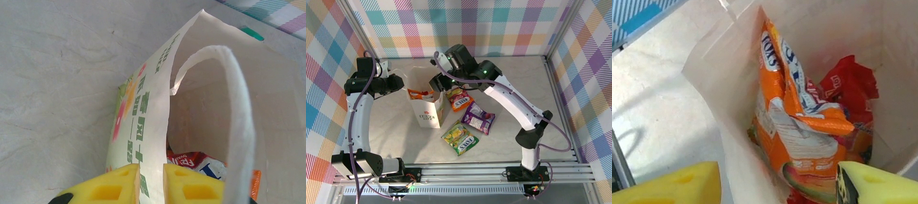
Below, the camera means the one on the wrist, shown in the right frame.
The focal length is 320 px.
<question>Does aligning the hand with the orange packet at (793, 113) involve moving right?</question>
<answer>yes</answer>
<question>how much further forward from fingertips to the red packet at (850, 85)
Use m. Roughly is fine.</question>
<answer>approx. 0.23 m</answer>
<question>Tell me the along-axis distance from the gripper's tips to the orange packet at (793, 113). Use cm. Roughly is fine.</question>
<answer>approx. 11 cm</answer>
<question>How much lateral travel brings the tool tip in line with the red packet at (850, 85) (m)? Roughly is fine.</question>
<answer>right: 0.08 m</answer>
